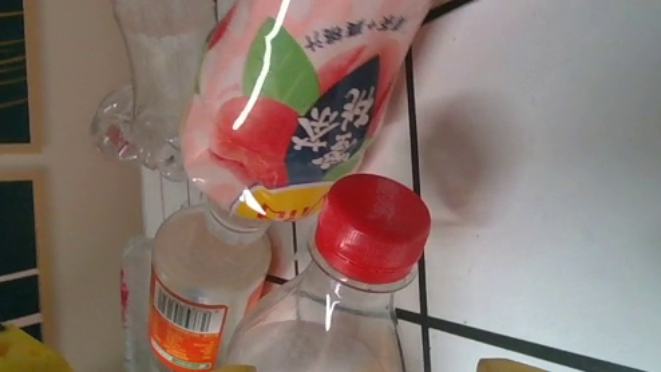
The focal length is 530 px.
(1) What is the 3D position of the pink-labelled bottle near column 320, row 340 relative to the camera, given as x, y, z in inches with axes x right, y down, z forward?
Solution: (-0.4, 1.7, 6.1)
